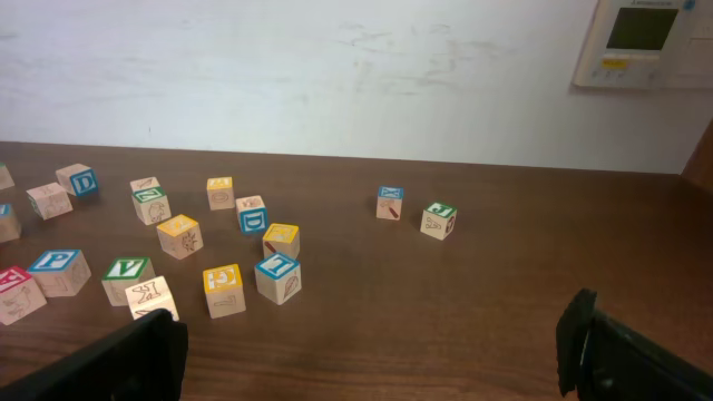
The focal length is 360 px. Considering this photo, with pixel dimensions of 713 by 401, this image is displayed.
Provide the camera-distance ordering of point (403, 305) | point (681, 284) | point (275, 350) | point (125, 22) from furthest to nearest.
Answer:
point (125, 22) > point (681, 284) > point (403, 305) > point (275, 350)

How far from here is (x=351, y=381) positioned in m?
0.27

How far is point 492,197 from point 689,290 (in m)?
0.24

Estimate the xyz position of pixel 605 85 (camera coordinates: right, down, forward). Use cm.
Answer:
(39.3, -17.8, 55.7)

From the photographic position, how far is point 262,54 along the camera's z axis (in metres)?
0.56

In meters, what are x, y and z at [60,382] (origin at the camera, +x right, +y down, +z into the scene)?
(-0.046, 0.029, 0.057)

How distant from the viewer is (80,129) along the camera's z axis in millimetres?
628

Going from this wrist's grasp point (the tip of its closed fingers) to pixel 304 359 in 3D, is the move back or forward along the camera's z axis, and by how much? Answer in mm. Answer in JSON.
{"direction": "forward", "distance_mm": 187}

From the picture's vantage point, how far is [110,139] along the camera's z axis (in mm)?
637

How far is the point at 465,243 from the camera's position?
42.7 cm

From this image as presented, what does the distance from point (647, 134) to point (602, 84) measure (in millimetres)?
140

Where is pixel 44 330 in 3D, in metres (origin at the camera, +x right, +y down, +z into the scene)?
(-0.255, 0.108, 0.295)

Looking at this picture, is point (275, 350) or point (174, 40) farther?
point (174, 40)

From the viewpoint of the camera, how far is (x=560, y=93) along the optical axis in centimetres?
57.6

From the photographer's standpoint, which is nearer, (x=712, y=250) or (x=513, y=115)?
(x=712, y=250)

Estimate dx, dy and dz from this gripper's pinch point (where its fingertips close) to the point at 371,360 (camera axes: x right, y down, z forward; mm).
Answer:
(14, 92, 188)

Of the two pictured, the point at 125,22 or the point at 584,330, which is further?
the point at 125,22

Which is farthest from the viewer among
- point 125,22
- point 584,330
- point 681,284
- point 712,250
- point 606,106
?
point 606,106

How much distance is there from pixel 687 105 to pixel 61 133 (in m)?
1.06

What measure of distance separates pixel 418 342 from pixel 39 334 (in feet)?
1.01

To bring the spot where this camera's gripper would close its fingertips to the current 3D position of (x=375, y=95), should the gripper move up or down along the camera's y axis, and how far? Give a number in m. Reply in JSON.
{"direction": "up", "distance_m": 0.203}

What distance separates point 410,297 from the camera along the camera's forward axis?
34.5 centimetres

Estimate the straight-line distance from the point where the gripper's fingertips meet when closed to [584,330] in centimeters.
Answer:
5.5

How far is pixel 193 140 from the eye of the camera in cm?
63.4

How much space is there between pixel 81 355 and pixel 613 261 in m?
0.49

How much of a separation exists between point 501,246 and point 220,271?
0.31m

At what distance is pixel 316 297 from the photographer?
340 mm
